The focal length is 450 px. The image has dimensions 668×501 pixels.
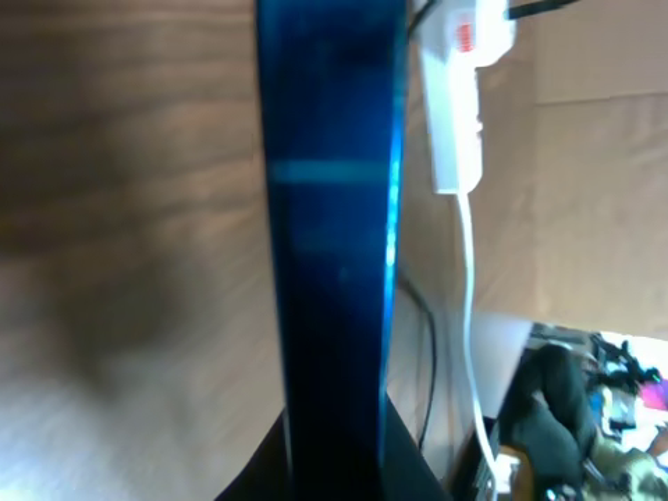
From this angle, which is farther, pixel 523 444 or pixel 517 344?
pixel 523 444

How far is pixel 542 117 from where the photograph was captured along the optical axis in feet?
2.378

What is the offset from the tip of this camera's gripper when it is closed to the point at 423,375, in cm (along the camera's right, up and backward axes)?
(7.7, -7.6, -30.0)

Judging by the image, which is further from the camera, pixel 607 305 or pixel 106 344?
pixel 607 305

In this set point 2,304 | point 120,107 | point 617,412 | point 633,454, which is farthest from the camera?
point 617,412

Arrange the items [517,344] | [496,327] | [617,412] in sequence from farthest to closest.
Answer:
[617,412] > [517,344] > [496,327]

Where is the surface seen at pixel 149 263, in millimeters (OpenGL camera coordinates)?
(-66, -5, -163)

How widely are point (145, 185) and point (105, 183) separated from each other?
15mm

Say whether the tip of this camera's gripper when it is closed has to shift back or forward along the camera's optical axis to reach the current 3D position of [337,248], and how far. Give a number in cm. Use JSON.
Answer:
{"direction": "back", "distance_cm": 4.4}

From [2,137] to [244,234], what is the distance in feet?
0.314

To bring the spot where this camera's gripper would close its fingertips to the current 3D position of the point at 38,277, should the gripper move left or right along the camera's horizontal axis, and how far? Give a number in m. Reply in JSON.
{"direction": "left", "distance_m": 0.088}

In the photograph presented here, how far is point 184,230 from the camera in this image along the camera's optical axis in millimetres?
174

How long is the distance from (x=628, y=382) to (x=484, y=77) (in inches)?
81.82

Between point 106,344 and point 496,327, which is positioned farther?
point 496,327

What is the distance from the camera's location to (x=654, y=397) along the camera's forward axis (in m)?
2.224

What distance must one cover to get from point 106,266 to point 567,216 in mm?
778

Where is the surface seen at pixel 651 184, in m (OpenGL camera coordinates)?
(0.484, 0.101, -0.670)

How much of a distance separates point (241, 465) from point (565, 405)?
6.514 feet

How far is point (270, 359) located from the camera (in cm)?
22.2

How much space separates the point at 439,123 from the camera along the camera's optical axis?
352 millimetres

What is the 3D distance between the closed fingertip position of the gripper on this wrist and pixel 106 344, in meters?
0.096

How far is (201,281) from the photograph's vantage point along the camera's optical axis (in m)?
0.183

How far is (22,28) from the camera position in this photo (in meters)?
0.125

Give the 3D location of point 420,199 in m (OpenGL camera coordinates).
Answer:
(0.069, 0.041, -0.359)

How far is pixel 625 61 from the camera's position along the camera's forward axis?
2.064ft

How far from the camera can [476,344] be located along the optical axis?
1.748 ft
